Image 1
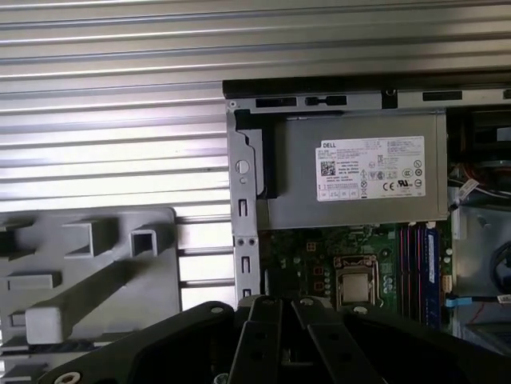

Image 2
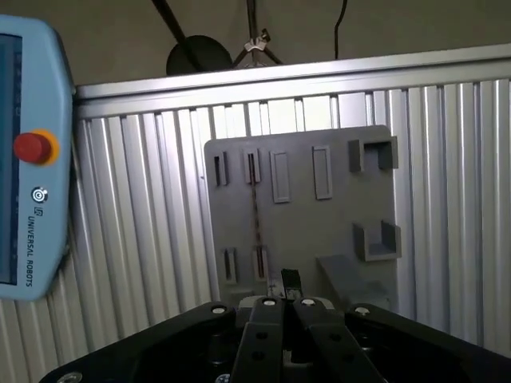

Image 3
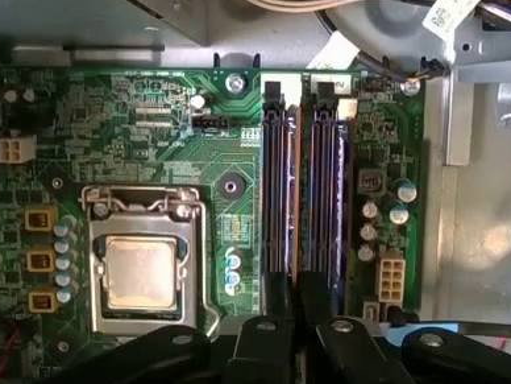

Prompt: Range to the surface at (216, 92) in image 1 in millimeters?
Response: around 370 millimeters

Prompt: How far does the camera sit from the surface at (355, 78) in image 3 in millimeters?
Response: around 212 millimeters

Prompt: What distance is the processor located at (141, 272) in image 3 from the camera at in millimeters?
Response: around 226 millimeters

